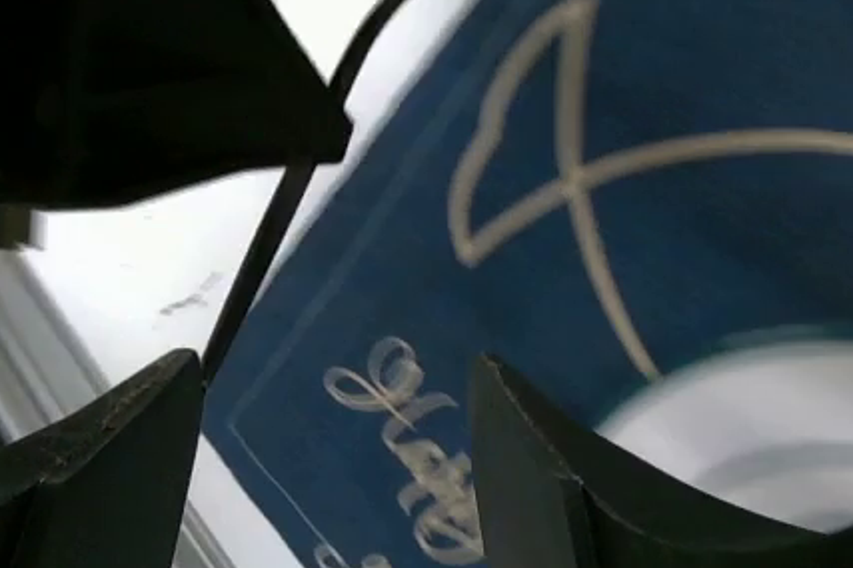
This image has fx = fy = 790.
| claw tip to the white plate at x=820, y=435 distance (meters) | 0.15 |
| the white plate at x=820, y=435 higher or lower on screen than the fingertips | lower |
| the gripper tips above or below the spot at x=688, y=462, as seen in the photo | above |
